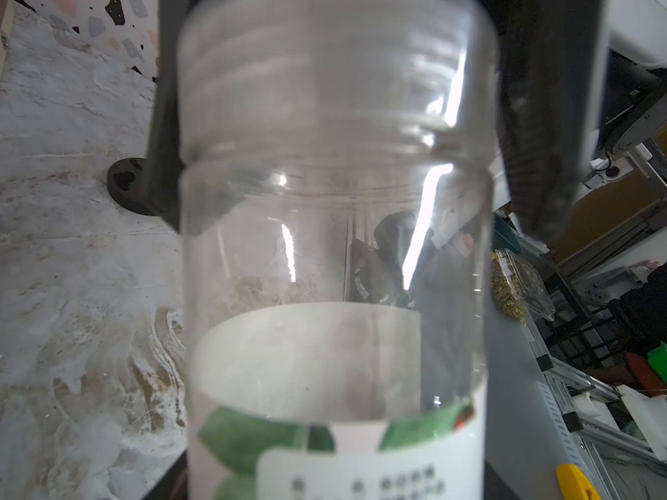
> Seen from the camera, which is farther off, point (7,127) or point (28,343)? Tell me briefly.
Looks like point (7,127).
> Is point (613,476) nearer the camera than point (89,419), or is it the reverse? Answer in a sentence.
Point (89,419) sits closer.
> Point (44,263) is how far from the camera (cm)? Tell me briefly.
About 26.9 cm.
